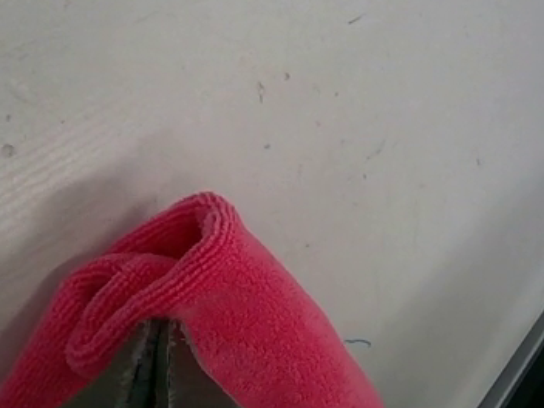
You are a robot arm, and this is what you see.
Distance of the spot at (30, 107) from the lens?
153 millimetres.
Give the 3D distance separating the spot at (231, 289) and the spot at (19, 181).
63 millimetres.
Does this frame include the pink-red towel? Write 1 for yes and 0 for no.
1
